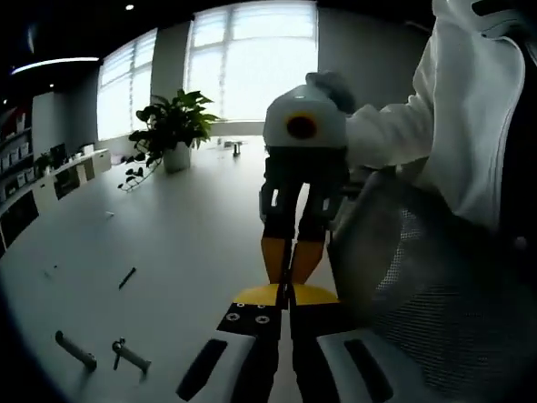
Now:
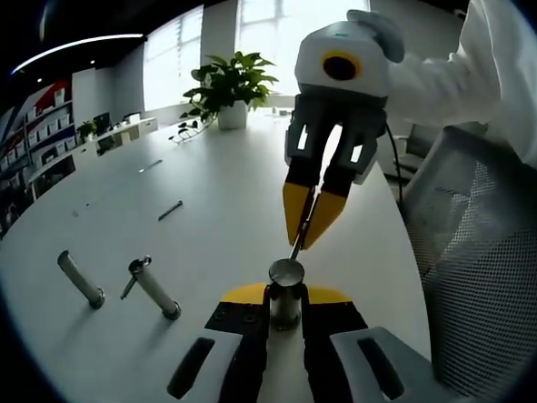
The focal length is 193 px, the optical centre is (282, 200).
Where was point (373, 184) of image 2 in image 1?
hidden
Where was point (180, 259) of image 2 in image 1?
[144, 325]
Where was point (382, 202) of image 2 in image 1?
hidden
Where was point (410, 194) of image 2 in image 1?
[339, 237]
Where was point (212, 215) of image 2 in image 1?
[162, 281]
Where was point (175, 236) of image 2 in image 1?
[136, 304]
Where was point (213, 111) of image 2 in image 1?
[157, 155]
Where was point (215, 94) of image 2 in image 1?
[159, 136]
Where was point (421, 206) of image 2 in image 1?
[351, 250]
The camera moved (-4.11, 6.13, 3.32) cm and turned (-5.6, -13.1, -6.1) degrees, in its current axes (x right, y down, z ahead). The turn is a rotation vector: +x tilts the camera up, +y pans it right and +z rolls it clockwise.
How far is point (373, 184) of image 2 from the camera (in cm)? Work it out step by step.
Match in image 1: hidden, so can't triangulate
Estimated depth ≈ 34.2 cm
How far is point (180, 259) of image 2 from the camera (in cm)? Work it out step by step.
Match in image 1: (144, 325)
Lens distortion: too large to triangulate
Estimated depth ≈ 18.0 cm
